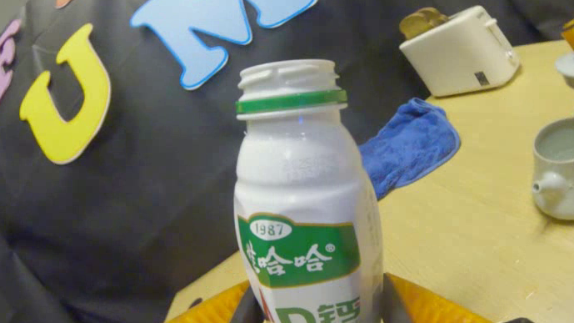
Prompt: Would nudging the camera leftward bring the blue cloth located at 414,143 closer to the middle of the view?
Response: no

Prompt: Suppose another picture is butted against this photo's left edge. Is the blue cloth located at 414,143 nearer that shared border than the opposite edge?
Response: no

